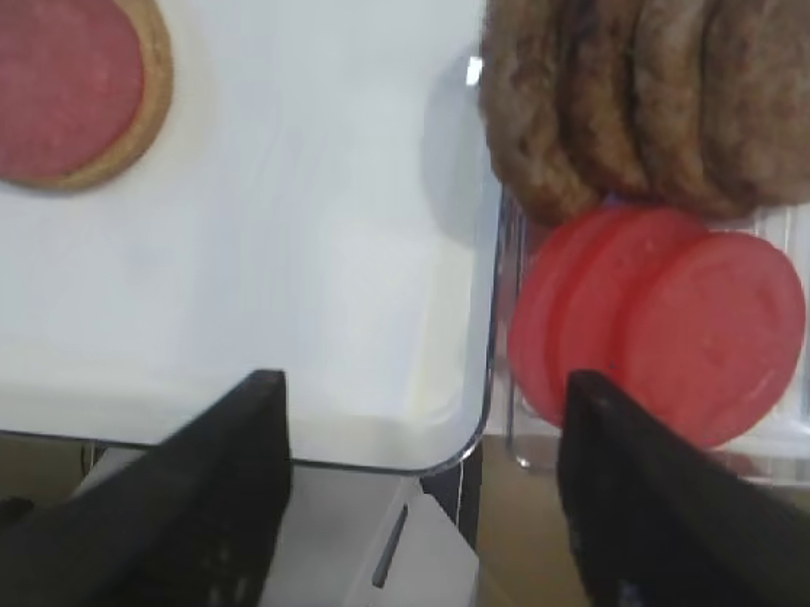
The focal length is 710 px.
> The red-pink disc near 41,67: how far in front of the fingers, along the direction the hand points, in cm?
17.0 cm
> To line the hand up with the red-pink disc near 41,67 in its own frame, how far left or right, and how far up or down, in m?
0.141 m to the left / 0.043 m up
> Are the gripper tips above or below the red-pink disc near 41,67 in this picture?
below
